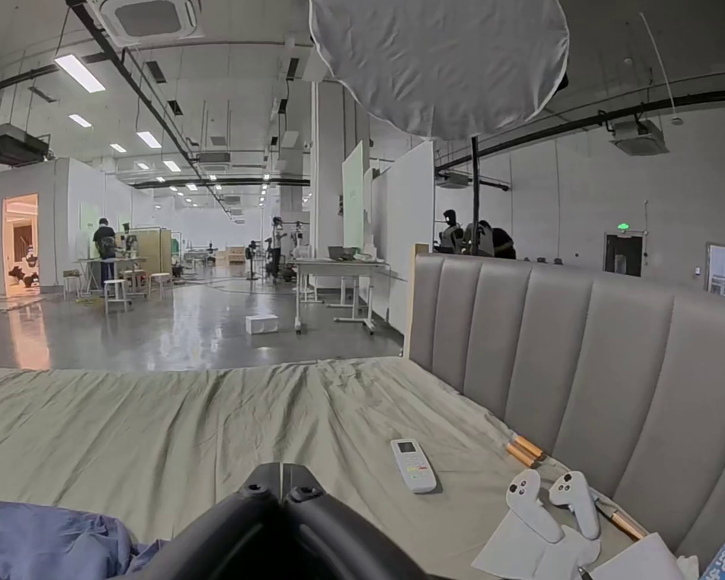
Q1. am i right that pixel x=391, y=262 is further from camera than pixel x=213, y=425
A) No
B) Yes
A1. B

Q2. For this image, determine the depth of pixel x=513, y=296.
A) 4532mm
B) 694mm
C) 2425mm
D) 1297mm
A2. B

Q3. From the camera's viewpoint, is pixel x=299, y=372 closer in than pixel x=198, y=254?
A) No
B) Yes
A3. B

